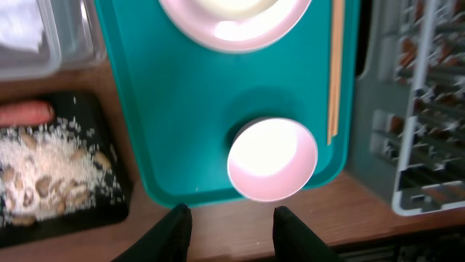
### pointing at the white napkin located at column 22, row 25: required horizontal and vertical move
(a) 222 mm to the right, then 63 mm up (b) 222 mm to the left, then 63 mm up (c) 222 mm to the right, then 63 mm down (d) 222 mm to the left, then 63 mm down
b

